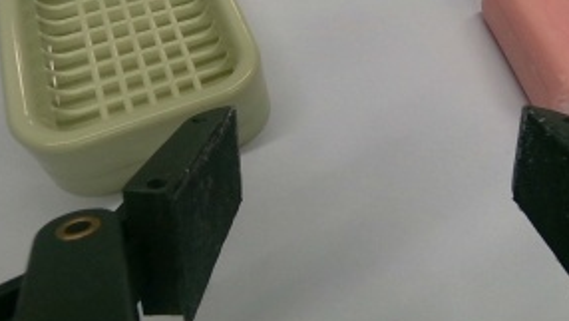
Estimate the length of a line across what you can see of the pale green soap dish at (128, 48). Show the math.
True size ≈ 8.4 cm
Edge pixels: (3, 72), (245, 27)
Size in the image = √((245 − 3)² + (72 − 27)²) = 246 px
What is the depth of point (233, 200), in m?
0.094
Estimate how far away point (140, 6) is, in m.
0.190
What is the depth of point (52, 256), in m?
0.060
